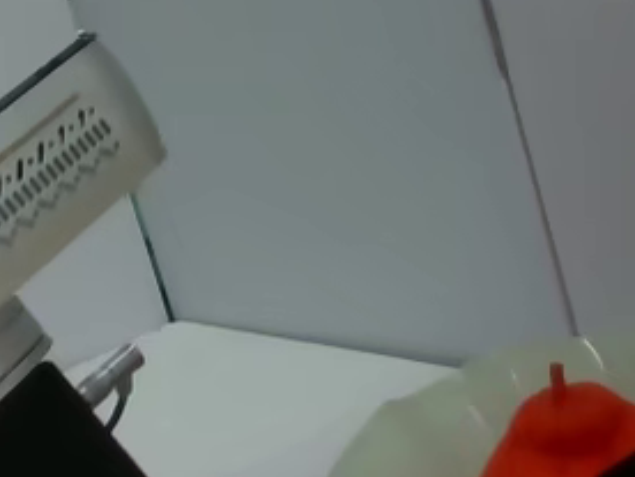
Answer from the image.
The distance from the camera to point (587,362) is 64.5 centimetres.
The camera is separated from point (212,33) by 86.5 centimetres.
The range from the camera to point (279,360) is 90.0 centimetres.
